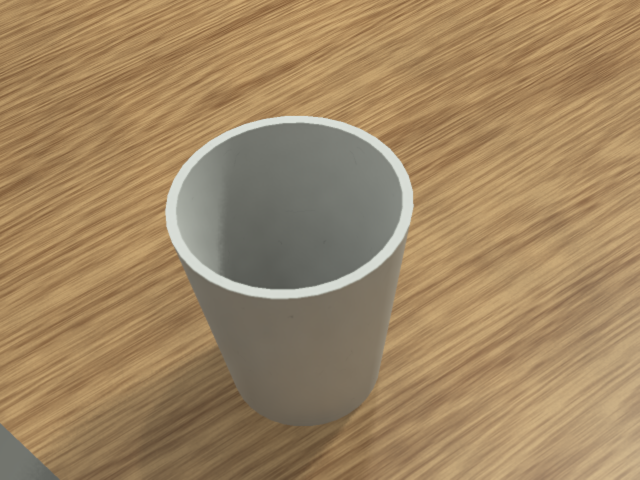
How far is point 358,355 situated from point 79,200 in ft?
0.499

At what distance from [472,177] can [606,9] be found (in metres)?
0.118

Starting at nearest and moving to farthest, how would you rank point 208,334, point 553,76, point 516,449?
point 516,449 → point 208,334 → point 553,76

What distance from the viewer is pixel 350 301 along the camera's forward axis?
32.6 centimetres

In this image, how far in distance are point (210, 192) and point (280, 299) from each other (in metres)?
0.059

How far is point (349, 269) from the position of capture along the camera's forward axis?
0.393 m

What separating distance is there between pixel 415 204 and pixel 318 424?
10.2cm

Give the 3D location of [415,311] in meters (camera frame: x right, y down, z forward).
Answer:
(0.033, 0.025, 0.412)

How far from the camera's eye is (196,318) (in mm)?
415

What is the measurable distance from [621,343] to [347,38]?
0.618 feet

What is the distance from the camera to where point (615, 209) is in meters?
0.438

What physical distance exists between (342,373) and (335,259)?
0.048 meters

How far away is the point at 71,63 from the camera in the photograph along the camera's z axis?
51.0 centimetres

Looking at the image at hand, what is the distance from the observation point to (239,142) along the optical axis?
1.183ft

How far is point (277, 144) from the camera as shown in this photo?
36.6 centimetres

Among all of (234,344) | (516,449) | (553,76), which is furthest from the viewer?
(553,76)

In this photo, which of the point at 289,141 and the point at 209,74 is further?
the point at 209,74

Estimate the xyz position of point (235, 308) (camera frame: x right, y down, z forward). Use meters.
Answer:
(-0.023, 0.019, 0.327)

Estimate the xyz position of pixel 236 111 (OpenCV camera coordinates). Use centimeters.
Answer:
(-3.4, -5.3, 48.4)

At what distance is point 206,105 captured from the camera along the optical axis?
0.488 m

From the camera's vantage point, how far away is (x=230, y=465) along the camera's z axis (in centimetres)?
37.6

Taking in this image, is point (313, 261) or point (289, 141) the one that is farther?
point (313, 261)
